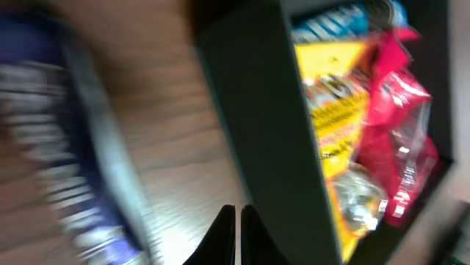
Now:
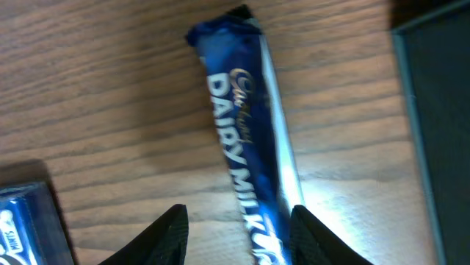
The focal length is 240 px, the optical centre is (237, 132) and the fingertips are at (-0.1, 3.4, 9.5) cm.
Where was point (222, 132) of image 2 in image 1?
[38, 130]
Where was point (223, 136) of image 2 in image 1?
[39, 133]
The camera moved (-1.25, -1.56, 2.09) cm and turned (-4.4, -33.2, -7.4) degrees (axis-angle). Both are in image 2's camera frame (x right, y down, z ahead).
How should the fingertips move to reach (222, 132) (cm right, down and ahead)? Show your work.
Match in image 1: (38, 130)
Lens distortion: small
With the camera's turn undone = (38, 130) rotated by (4.4, 33.2, 7.4) degrees = (211, 101)
Disparity in y = 101 − 132 = -31 px
Pixels from centre = 101 − 132 = -31 px
Depth = (focal length × move down − pixels from centre × move ahead) / disparity = (240 × (-1.56) − (-31) × 2.09) / (-31) = (-374.4 − (-64.79)) / (-31) = -309.61 / (-31) = 10.0 cm
Right of the camera = (x − centre x) × depth / focal length = (222 − 237) × 10.0 / 240 = -0.6 cm
Down from the camera = (y − centre y) × depth / focal length = (132 − 132) × 10.0 / 240 = 0.0 cm
From the fingertips = (right, down, depth) − fingertips = (-0.6, 0.0, 10.0) − (-0.1, 3.4, 9.5) = (-0.5, -3.4, 0.5) cm
Would the fingertips close on that exact spot? no
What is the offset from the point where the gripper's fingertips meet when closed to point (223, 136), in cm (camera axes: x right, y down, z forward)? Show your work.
Match in image 1: (39, 133)
Lens distortion: small
With the camera's turn undone = (39, 133) rotated by (4.4, 33.2, 7.4) degrees = (212, 104)
Disparity in y = 104 − 136 = -32 px
Pixels from centre = 104 − 132 = -28 px
Depth = (focal length × move down − pixels from centre × move ahead) / disparity = (240 × (-1.56) − (-28) × 2.09) / (-32) = (-374.4 − (-58.52)) / (-32) = -315.88 / (-32) = 9.9 cm
Right of the camera = (x − centre x) × depth / focal length = (223 − 237) × 9.9 / 240 = -0.6 cm
Down from the camera = (y − centre y) × depth / focal length = (136 − 132) × 9.9 / 240 = 0.2 cm
From the fingertips = (right, down, depth) − fingertips = (-0.6, 0.2, 9.9) − (-0.1, 3.4, 9.5) = (-0.5, -3.2, 0.4) cm
Would the fingertips close on that exact spot? no
